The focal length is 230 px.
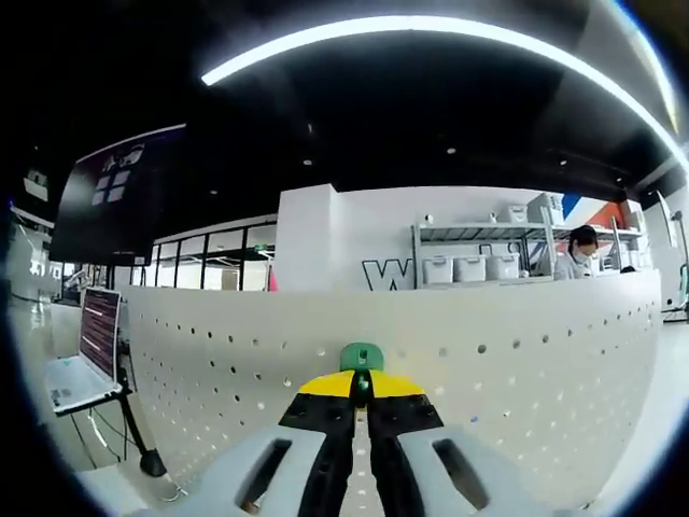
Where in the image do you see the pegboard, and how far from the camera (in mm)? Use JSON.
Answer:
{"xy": [517, 355], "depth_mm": 112}

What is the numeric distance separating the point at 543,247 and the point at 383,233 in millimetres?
2195

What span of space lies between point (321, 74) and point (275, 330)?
1956mm

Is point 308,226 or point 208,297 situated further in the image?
point 308,226

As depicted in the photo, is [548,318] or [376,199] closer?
[548,318]

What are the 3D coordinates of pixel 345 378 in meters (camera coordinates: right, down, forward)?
(-0.006, 0.052, 0.096)

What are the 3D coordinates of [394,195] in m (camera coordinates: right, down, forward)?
(0.476, -0.880, 2.771)

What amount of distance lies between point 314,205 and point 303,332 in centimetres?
272.8

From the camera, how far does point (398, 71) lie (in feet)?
4.172

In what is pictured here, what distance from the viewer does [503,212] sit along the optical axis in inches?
87.21

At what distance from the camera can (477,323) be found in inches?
4.79

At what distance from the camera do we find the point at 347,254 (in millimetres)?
2731

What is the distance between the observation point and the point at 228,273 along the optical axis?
3.669 metres

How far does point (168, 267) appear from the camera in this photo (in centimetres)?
395.5

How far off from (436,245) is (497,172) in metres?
1.343

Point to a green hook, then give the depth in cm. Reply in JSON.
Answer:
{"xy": [363, 355], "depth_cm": 12.0}

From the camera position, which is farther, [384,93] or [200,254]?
[200,254]

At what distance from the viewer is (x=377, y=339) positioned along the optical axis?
132mm

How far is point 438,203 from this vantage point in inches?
104.34
